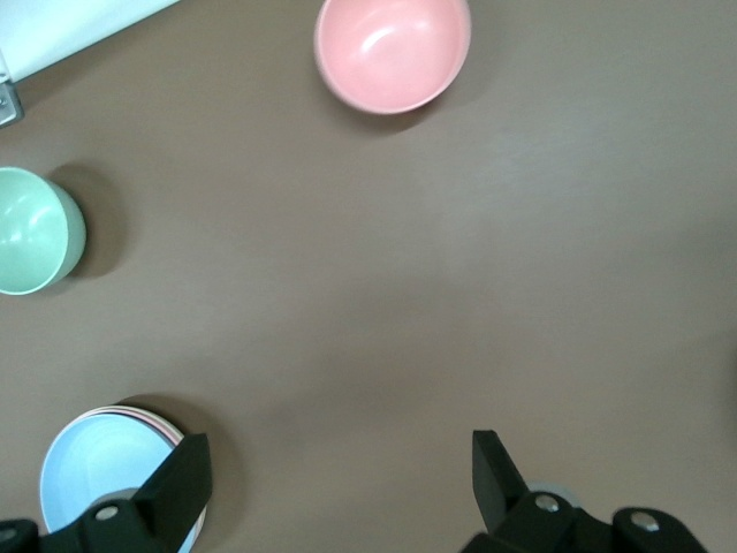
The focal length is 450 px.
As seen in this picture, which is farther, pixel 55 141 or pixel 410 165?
pixel 55 141

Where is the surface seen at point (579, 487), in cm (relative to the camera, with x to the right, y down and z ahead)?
(21.2, 21.3, 44.9)

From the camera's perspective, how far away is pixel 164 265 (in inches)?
19.69

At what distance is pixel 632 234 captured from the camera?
42.3 centimetres

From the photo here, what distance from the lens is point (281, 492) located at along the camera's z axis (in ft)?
1.637

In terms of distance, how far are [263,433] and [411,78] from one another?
0.406 metres

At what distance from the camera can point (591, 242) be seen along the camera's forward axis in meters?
0.429

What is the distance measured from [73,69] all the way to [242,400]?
16.50 inches

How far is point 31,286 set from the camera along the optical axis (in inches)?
18.68

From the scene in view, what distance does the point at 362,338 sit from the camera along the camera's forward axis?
472 mm

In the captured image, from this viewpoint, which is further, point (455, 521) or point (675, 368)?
point (455, 521)

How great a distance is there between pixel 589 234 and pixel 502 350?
0.141 metres

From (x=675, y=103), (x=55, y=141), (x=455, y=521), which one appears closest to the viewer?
(x=675, y=103)

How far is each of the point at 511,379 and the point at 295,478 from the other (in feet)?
0.857

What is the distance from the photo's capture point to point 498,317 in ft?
1.472

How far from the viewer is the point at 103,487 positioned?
0.503 m

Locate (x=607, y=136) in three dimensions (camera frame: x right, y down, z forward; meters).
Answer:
(0.224, -0.135, 0.421)
